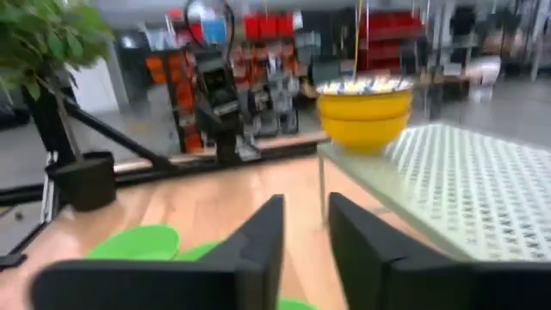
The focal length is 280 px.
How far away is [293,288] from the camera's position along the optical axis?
334 mm

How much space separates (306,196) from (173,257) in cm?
27.3

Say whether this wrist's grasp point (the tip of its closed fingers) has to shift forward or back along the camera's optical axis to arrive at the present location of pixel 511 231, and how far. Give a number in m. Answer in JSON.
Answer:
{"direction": "forward", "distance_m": 0.085}

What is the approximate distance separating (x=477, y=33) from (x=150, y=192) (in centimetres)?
544.2

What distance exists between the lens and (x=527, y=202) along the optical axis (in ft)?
0.74

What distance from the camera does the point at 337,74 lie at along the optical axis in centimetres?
234.6

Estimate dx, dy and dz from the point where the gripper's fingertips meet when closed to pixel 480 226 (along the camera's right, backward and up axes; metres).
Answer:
(0.138, -0.093, -0.033)

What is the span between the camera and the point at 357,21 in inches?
158.64

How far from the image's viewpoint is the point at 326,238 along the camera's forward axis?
41.9cm

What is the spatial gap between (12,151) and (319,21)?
4.16 meters

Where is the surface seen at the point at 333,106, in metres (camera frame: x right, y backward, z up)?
(0.066, -0.326, 0.058)

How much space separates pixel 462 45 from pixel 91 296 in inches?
217.86

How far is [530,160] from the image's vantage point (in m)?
0.29

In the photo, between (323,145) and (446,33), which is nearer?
(323,145)

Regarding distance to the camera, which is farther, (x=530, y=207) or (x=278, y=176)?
(x=278, y=176)

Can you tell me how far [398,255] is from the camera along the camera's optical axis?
0.06m

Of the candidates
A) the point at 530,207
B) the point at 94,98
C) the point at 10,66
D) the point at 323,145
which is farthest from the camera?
the point at 94,98

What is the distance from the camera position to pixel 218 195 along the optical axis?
0.59 m

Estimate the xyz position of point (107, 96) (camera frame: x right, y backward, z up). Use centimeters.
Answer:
(-240.2, -392.6, 84.4)

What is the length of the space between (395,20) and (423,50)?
72.2 cm

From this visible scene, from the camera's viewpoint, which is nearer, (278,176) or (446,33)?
(278,176)

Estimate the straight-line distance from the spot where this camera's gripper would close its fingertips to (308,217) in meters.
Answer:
0.38

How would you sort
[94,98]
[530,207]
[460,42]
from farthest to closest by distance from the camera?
[460,42], [94,98], [530,207]

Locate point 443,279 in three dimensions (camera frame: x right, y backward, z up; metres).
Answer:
(0.025, -0.042, -0.019)

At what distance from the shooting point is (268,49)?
2241mm

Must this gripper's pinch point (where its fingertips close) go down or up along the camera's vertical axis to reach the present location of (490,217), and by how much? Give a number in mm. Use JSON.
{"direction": "down", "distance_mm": 28}

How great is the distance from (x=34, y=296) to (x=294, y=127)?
2.42m
